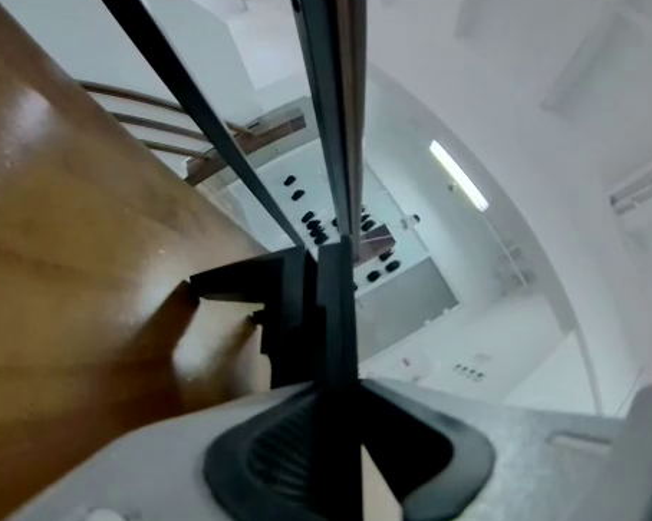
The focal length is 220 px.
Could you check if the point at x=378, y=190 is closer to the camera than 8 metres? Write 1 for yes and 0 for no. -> 1
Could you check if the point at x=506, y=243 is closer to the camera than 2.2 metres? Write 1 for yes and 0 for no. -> 0
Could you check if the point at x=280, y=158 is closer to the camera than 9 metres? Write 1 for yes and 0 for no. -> 1
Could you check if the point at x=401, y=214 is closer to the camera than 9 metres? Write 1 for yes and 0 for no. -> 1
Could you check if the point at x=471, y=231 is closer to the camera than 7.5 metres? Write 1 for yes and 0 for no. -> 1
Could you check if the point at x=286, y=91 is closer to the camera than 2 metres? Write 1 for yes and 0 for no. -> 0
